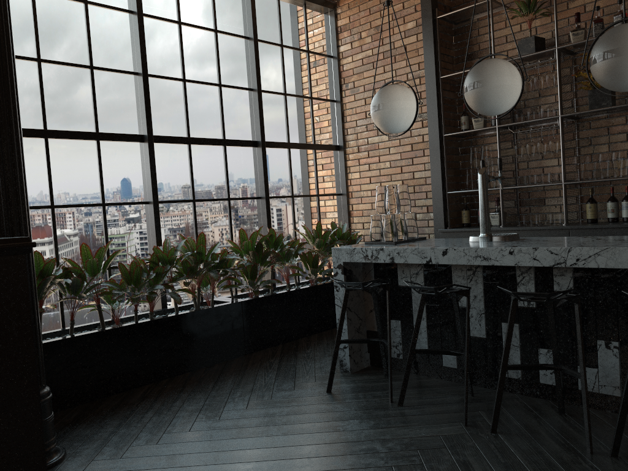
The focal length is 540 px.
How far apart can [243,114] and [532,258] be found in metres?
3.33

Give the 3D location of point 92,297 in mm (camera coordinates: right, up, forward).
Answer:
(-1442, -406, 3547)

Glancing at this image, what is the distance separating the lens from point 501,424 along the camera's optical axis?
9.25ft

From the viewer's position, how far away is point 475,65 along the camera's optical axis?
328 centimetres

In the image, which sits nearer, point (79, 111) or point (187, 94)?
point (79, 111)

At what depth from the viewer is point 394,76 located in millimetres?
5725

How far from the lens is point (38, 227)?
13.0 feet

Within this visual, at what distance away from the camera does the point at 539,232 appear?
15.4 ft

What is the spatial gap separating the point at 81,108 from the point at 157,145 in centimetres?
68

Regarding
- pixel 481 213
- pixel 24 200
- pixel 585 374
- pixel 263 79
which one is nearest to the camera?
pixel 585 374

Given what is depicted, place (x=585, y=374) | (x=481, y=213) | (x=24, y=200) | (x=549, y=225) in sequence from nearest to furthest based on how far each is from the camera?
(x=585, y=374) < (x=24, y=200) < (x=481, y=213) < (x=549, y=225)

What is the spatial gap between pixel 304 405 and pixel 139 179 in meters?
2.39

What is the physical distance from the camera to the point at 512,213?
535 centimetres

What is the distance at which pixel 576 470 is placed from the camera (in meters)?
2.31

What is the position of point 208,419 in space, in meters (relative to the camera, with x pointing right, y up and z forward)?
(-0.61, -1.07, 3.17)

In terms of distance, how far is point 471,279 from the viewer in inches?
132

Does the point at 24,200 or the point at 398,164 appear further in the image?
the point at 398,164

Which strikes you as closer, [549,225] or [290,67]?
[549,225]

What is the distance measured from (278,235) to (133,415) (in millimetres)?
2309

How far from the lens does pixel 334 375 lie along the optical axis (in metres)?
3.84

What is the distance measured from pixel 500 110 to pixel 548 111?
1.79 m

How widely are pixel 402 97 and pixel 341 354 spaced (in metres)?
1.84

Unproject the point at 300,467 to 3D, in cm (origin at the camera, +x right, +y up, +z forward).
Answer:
(-6, -107, 250)
